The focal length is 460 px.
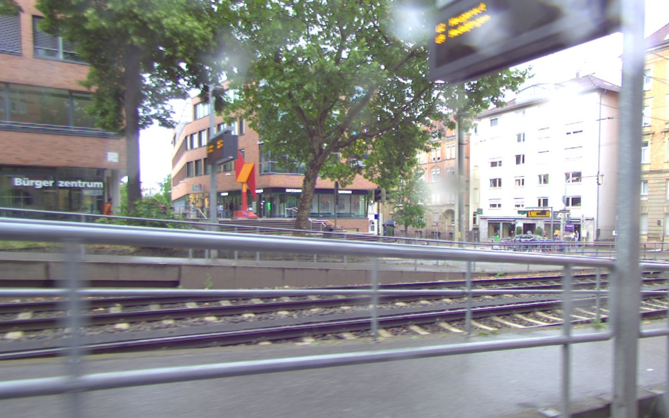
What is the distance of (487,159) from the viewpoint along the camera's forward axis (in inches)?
2564

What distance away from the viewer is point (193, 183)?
55.1 meters

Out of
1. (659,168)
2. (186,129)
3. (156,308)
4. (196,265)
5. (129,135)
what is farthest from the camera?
(186,129)

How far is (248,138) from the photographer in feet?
151

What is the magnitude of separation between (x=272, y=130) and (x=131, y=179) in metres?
6.98

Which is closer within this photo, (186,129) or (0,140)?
(0,140)

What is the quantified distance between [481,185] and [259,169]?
3584 centimetres

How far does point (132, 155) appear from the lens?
647 inches

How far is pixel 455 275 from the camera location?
45.4ft

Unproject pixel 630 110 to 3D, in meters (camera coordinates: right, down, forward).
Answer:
(1.79, -0.57, 2.72)

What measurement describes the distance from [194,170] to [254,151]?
52.4ft

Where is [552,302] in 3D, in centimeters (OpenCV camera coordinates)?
(463, 190, 946)

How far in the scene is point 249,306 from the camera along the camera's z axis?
26.8 ft

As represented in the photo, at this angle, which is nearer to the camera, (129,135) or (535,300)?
(535,300)

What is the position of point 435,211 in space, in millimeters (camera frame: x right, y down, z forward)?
(16701, 456, 74806)

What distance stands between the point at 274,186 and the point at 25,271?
36.4 meters

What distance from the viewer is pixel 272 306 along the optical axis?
8.25 m

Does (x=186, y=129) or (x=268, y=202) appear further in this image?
(x=186, y=129)

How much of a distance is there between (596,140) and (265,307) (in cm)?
5457

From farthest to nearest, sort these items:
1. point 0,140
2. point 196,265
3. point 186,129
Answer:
point 186,129 > point 0,140 > point 196,265

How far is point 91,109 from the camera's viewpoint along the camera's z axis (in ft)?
58.2

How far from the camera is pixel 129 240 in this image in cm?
1573

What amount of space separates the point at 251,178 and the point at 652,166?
39.7 m
